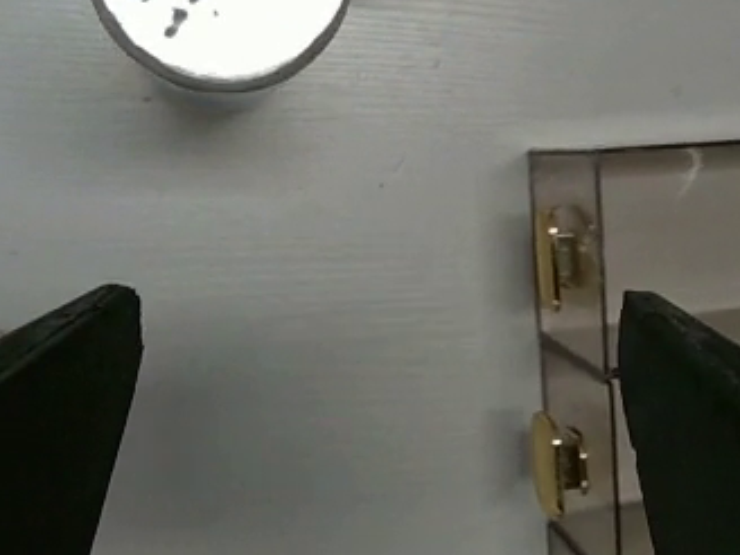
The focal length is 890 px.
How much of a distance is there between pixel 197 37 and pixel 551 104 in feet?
0.66

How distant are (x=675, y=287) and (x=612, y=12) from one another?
0.12m

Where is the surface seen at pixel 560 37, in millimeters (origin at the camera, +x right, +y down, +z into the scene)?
(78, -98, 353)

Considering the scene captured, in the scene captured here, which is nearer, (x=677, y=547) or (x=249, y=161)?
(x=677, y=547)

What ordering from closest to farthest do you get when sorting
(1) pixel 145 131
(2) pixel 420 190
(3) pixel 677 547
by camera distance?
(3) pixel 677 547, (1) pixel 145 131, (2) pixel 420 190

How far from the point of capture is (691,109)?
1.205 feet

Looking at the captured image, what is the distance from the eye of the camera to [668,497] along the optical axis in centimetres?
12.1

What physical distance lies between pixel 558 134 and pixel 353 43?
0.302 feet

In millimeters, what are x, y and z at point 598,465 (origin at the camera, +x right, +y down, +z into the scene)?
(84, 69, 327)

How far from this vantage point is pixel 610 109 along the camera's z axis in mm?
361

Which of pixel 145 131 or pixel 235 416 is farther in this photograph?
pixel 235 416

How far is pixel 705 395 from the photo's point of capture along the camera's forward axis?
0.10 meters

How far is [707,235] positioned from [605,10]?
0.11m

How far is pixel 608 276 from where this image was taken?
1.222ft

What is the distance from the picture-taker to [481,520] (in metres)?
0.38

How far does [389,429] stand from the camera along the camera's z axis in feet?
1.20

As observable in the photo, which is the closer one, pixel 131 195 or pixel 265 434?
pixel 131 195

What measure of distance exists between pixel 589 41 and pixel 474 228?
9.1 centimetres

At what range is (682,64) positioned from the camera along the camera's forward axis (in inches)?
14.32

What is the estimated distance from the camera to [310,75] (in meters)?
0.34

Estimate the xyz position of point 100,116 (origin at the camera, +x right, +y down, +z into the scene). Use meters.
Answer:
(-0.099, -0.060, 0.326)

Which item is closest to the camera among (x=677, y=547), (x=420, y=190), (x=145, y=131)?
(x=677, y=547)

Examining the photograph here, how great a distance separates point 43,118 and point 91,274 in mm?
59
